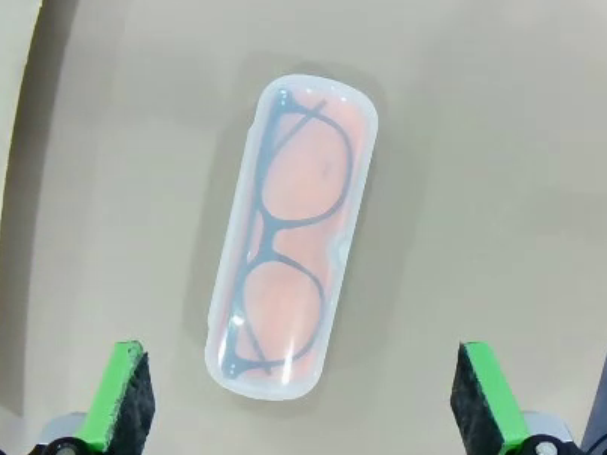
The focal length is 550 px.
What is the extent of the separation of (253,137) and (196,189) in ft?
0.130

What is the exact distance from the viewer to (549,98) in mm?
290

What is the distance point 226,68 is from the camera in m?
0.274

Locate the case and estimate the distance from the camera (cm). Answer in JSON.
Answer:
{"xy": [289, 234], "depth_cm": 28.1}

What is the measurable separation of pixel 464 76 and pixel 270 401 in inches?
8.27

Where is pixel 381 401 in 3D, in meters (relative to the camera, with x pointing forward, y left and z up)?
(0.297, -0.043, -0.099)

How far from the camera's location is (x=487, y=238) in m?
0.294

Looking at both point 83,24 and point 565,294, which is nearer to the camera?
point 83,24

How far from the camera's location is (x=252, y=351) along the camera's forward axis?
28.5 cm

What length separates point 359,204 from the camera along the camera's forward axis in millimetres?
278

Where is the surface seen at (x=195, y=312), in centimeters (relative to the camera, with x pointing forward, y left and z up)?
(28.4, 5.8, -4.5)

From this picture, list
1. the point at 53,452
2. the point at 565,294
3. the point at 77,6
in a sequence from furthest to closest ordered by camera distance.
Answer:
the point at 565,294
the point at 77,6
the point at 53,452

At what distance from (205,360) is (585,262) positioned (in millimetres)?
230

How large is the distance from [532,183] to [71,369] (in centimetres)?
28.3

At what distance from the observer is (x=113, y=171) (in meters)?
0.275

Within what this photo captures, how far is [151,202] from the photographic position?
0.911ft

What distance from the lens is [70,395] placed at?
0.283 metres

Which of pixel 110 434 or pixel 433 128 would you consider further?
pixel 433 128
